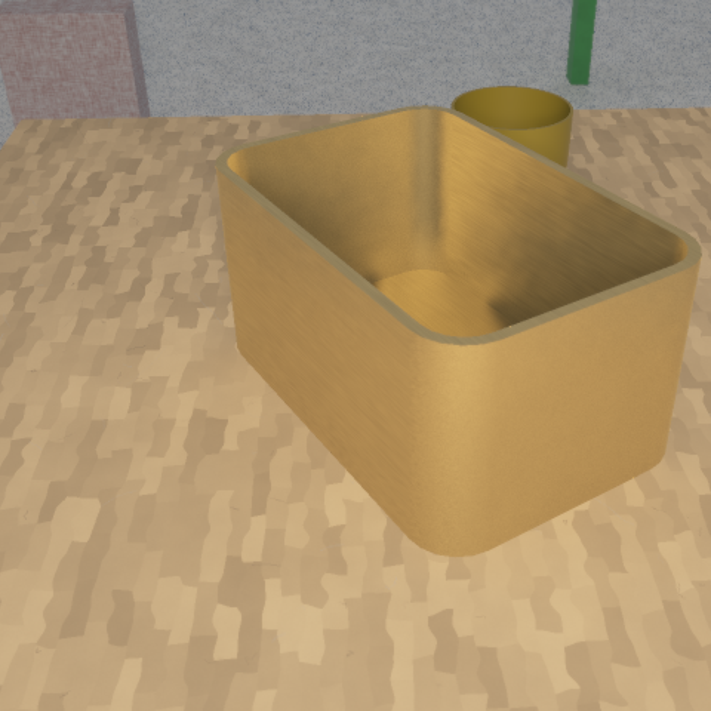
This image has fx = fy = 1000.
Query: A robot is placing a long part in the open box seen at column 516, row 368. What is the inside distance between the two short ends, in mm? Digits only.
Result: 220
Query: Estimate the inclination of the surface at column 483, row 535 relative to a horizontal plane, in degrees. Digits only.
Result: 90
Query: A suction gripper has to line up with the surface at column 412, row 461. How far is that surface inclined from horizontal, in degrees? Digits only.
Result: 90
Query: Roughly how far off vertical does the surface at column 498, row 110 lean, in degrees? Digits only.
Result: 1
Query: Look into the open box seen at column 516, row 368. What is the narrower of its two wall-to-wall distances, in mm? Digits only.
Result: 142
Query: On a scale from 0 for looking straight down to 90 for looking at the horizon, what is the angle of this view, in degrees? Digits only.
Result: 56
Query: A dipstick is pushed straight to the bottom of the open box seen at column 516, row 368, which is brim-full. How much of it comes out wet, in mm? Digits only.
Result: 109
